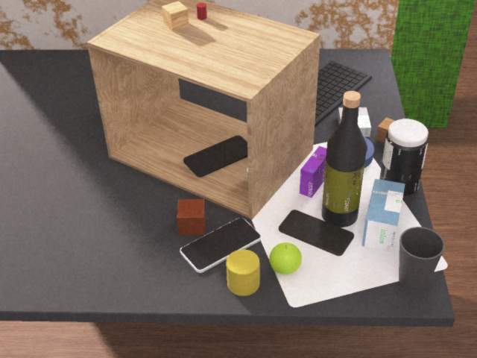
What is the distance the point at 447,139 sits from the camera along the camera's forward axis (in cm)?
309.8

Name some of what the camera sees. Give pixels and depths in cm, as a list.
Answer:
- box (383, 215): 132.8 cm
- phone (220, 245): 137.0 cm

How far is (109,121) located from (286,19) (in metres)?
0.621

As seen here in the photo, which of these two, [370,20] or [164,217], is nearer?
[164,217]

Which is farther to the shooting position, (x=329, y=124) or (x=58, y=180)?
(x=329, y=124)

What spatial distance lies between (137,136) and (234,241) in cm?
41.7

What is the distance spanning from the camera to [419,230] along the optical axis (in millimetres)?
1262

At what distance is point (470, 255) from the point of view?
257.5 centimetres

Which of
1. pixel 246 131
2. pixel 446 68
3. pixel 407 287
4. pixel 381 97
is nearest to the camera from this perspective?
pixel 407 287

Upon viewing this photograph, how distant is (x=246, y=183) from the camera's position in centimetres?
150.5

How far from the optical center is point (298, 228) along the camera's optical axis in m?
1.399

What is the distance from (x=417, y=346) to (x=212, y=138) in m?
1.134

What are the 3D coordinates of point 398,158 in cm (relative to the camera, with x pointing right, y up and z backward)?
(32.8, 4.2, -140.5)

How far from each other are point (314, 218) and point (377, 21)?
71.8 cm

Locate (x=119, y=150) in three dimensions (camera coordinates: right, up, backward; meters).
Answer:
(-0.278, 0.067, -1.602)

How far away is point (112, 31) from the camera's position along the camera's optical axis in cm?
142.4

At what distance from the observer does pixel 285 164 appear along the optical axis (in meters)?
1.485

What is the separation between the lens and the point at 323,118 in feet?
5.506
